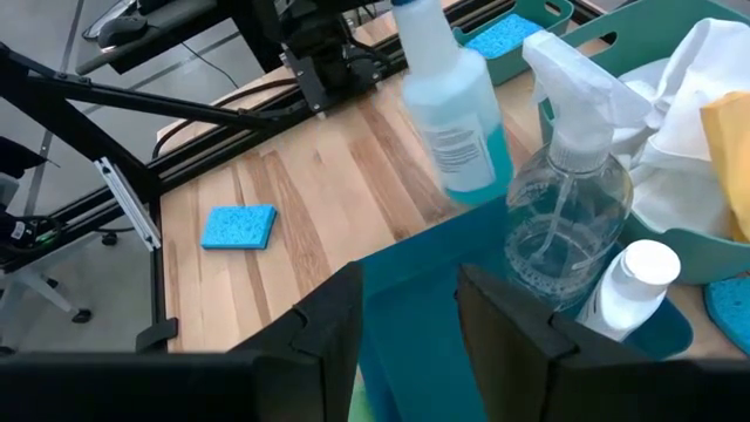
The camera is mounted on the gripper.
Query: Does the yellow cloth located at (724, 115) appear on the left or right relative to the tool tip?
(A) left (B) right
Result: (B)
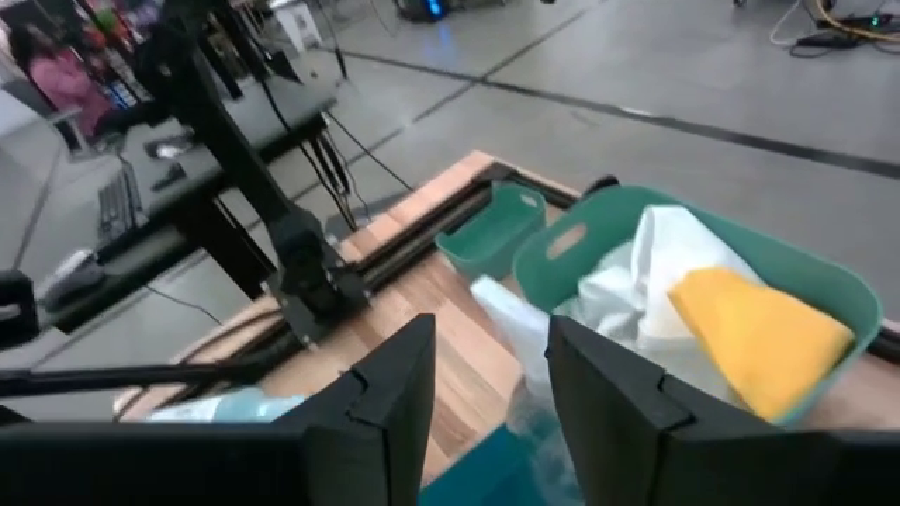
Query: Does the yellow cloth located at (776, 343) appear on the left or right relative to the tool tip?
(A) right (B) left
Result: (A)
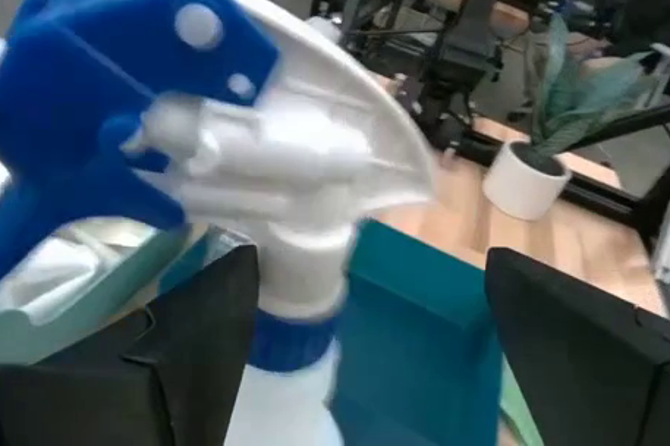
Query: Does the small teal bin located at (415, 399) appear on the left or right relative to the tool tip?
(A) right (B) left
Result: (A)
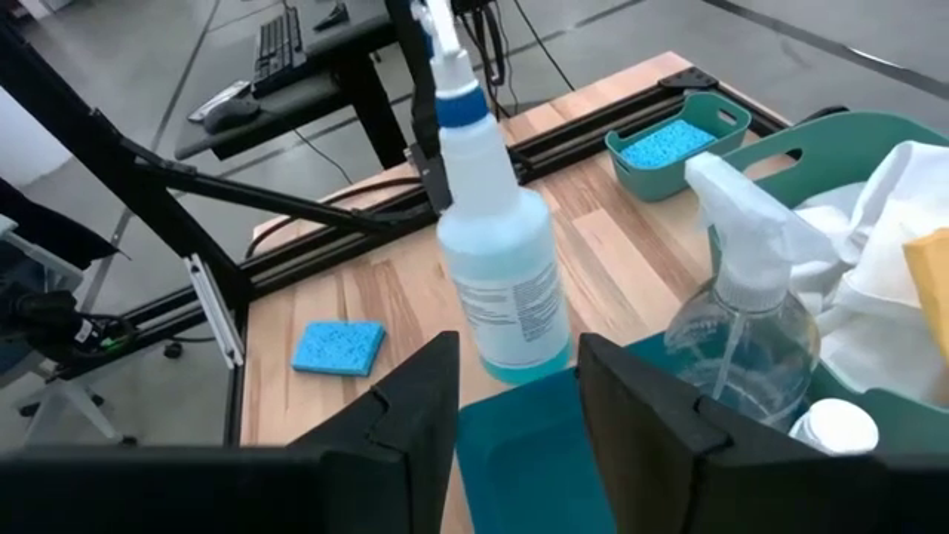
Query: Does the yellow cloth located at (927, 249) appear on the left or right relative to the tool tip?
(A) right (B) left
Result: (A)
